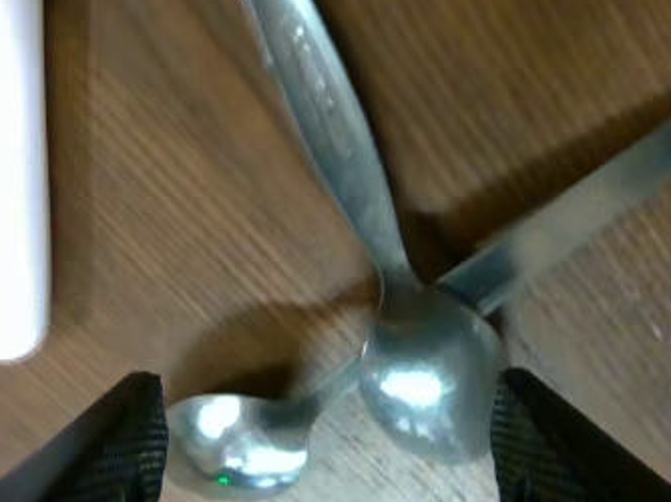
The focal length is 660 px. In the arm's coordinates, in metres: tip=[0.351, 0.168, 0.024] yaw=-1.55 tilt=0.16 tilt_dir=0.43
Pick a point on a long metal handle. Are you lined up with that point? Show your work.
Long metal handle: pixel (302, 61)
Spot straight below the gripper: (339, 298)
Gap right in the picture ≈ -0.006 m
Gap up in the picture ≈ 0.045 m
Picture right, in the arm's axes = (cos(yaw), sin(yaw)) = (cos(-1.55), sin(-1.55)) = (0.021, -1.000)
Picture up, in the arm's axes = (-sin(yaw), cos(yaw)) = (1.000, 0.021)
Move = gap right * picture right + gap up * picture up = -0.006 * (0.021, -1.000) + 0.045 * (1.000, 0.021) = (0.045, 0.007) m
New position = tip + move = (0.351, 0.168) + (0.045, 0.007) = (0.396, 0.175) m
Length of the move = sqrt(0.045^2 + 0.007^2) = 0.046 m
Lined up (within 0.02 m)? 0.046 >= 0.02, so no
